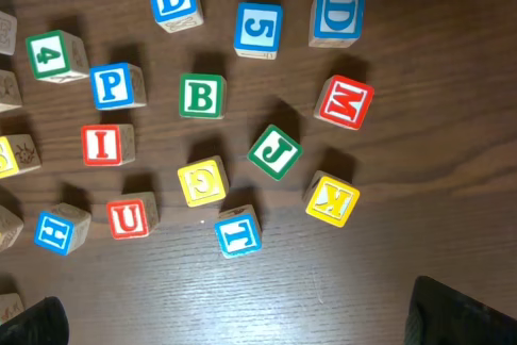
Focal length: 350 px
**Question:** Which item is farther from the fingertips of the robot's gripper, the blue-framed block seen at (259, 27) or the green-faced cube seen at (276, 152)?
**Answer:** blue-framed block

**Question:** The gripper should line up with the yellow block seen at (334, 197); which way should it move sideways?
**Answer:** right

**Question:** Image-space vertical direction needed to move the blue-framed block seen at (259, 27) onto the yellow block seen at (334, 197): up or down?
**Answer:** down

